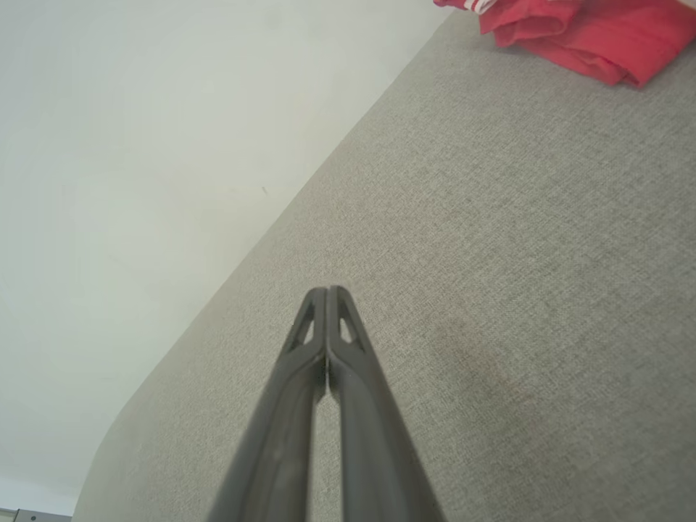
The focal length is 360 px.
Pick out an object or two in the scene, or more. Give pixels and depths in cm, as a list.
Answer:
- garment (601,43): 17.4 cm

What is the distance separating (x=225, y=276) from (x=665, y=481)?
26.99 inches

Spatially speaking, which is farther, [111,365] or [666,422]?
[111,365]

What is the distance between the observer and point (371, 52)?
1.827 feet

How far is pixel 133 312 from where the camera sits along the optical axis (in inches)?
27.39

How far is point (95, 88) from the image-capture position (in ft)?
1.694

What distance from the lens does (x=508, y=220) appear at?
0.180 m

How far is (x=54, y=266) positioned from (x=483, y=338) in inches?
29.73

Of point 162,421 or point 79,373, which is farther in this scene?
point 79,373

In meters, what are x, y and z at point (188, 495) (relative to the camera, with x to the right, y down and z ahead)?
(-0.126, 0.184, 0.261)

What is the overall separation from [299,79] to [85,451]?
0.988m

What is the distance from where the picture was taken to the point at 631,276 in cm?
13.0

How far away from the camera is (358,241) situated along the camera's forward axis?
268 millimetres

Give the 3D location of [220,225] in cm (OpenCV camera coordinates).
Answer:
(-23.1, -6.5, 64.6)

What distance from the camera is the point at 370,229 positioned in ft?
0.866

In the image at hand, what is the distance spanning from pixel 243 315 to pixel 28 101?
1.580ft

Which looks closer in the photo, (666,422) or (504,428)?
(666,422)

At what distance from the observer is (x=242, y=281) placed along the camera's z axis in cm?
42.2
